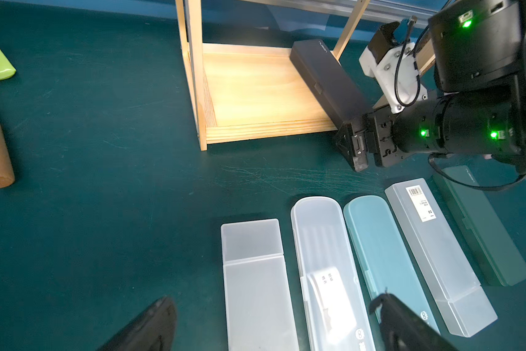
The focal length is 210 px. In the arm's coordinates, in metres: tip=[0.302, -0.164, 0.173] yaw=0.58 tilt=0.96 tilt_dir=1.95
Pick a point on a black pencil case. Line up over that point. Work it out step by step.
Black pencil case: at (325, 79)
Going straight down, the gripper lands at: (241, 291)
Gap right in the image ≈ 0.116 m
Gap up in the image ≈ 0.295 m
Image right, in the arm's axes = (cos(yaw), sin(yaw)) = (cos(0.58), sin(0.58)) = (0.836, 0.548)
Image up, in the arm's axes = (-sin(yaw), cos(yaw)) = (-0.548, 0.836)
Move = gap right × image right + gap up × image up = 0.116 × (0.836, 0.548) + 0.295 × (-0.548, 0.836) = (-0.065, 0.310) m
Goal = tip + move = (0.302, -0.164) + (-0.065, 0.310) = (0.237, 0.146) m
Length of the move = √((-0.065)² + 0.310²) = 0.317 m
Lined up before the move (within 0.02 m)? 0.317 ≥ 0.02, so no
